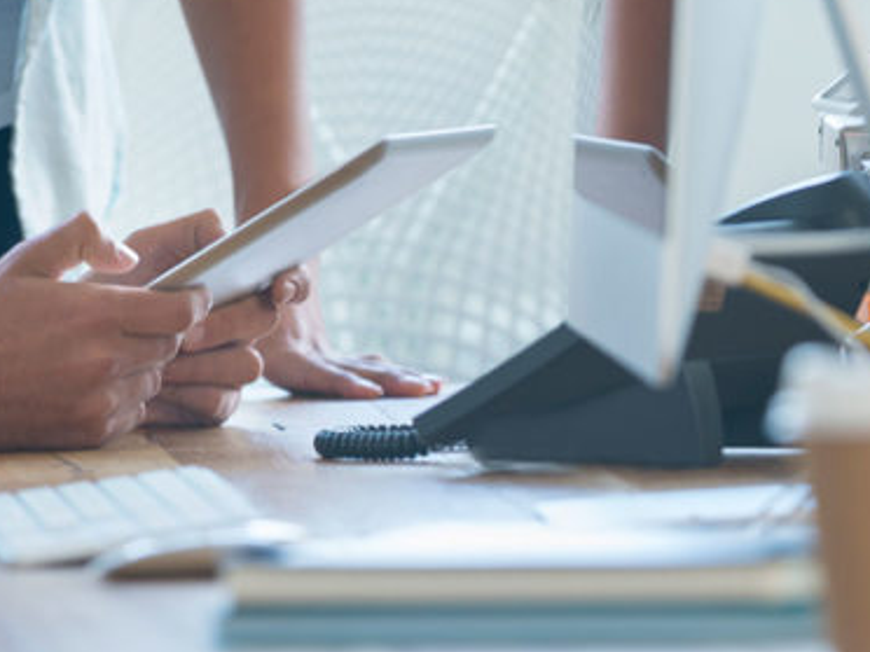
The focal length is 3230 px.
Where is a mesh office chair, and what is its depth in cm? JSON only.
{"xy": [401, 75], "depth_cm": 268.8}
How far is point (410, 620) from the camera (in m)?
1.24
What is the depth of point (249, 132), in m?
2.14
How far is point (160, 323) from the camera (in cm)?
175.6
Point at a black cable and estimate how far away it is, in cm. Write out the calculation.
Location: (373, 442)
Edge pixels: (314, 442), (459, 445)
Apparent size = √((459 − 314)² + (445 − 442)²) = 145 px
Physical size ≈ 7.8 cm
Distance from the camera = focal length × physical size ÷ apparent size = 3230 × 7.8 ÷ 145 = 173.8 cm
